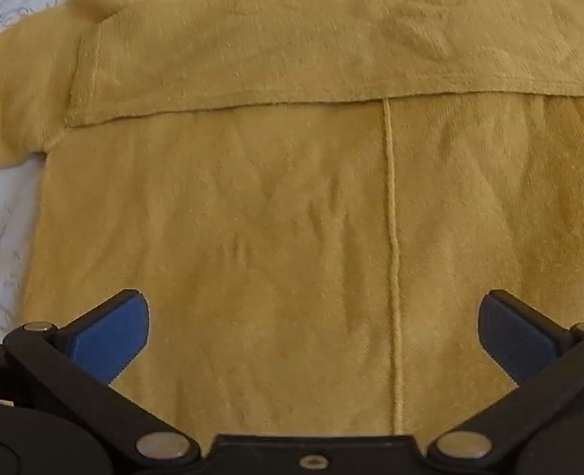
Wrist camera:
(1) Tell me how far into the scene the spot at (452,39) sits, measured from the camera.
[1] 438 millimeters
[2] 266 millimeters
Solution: [2]
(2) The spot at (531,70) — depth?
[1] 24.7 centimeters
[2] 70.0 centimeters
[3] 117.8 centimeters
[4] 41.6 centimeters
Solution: [1]
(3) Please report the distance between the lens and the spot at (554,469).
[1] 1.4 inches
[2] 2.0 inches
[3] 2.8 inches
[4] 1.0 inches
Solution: [2]
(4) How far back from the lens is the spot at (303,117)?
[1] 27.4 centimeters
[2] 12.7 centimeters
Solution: [1]
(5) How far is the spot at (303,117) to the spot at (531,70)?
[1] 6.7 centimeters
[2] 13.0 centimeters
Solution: [2]
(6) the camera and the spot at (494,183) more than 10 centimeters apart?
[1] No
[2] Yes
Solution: [2]
